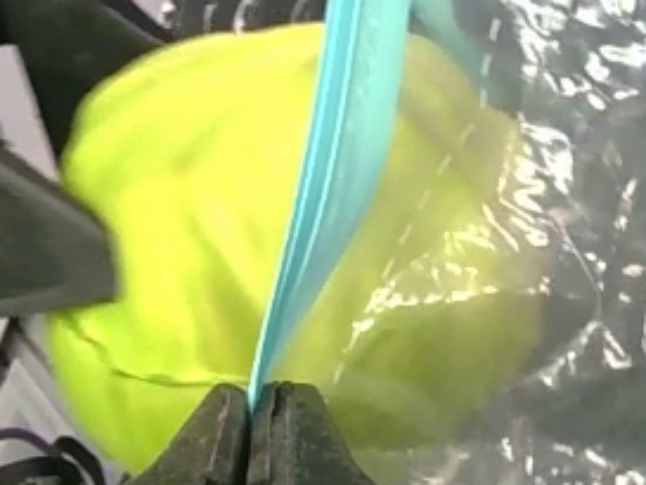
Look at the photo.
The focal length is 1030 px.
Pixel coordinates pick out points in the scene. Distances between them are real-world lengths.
distance from the point at <88, 415> to the point at <133, 377>:
1.8cm
lens-to-point at <88, 415> distance:
18.5cm
deeper object, the point at <60, 128> vs the point at <126, 436>:
the point at <60, 128>
depth reading for the point at <287, 88>:
17.5cm
